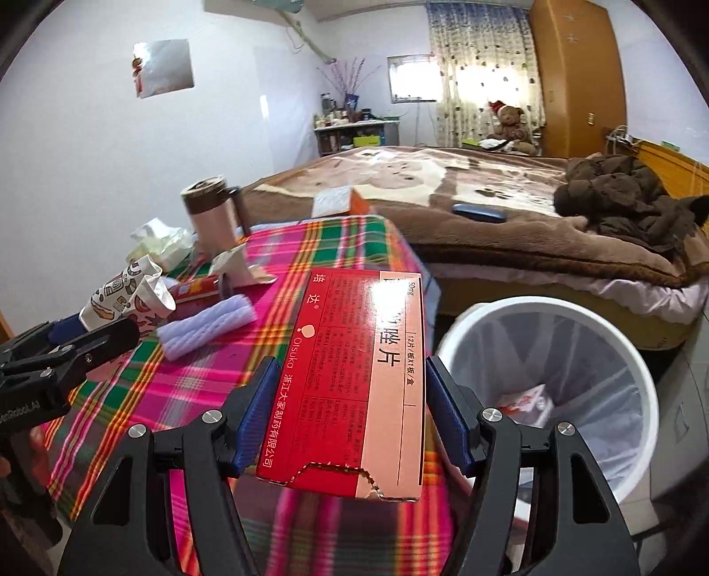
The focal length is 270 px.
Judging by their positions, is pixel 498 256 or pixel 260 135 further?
pixel 260 135

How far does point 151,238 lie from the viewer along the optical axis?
0.434 metres

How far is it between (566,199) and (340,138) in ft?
7.311

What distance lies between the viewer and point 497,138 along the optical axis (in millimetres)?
1851

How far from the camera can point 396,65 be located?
1.919 metres

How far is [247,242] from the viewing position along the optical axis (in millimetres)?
477

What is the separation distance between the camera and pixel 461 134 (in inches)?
80.30

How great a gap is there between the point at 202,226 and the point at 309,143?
221.0cm

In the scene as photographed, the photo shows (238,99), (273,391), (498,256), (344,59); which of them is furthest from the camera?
(344,59)

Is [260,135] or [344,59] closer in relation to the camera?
[260,135]

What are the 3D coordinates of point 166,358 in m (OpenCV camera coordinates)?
(-0.205, 0.072, 0.256)

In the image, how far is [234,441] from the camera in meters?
0.067

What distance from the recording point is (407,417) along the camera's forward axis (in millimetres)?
91

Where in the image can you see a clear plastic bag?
(545, 319)

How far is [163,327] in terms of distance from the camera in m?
0.241

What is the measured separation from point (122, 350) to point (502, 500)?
0.174 meters

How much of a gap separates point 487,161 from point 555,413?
141.6 cm

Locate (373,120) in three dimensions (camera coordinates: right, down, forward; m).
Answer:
(0.241, -1.636, 2.183)
